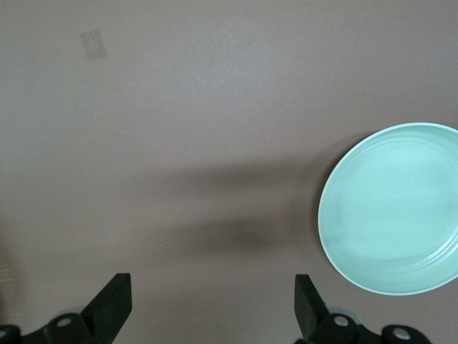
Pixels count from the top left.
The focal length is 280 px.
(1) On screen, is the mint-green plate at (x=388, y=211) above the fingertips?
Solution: yes
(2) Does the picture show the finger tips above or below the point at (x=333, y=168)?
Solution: below
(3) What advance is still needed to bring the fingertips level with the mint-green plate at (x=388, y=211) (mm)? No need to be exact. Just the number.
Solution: 159
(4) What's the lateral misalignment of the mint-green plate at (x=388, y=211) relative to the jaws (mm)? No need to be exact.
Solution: right: 194
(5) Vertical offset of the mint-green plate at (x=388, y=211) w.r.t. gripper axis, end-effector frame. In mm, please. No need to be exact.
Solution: up: 6
